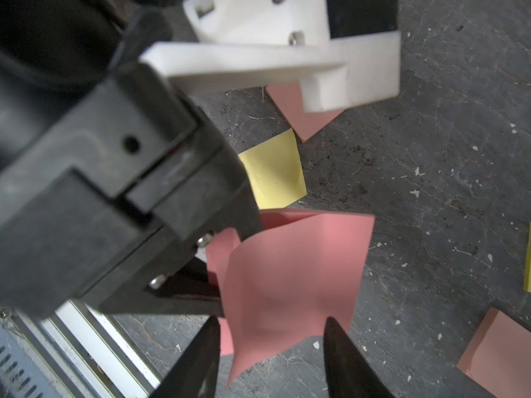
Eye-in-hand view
Query: the 3d offset from hand to the pink page seen at x=307, y=123 in hand frame
Write numbers in words.
Result: right: one inch, up: two inches and forward: eight inches
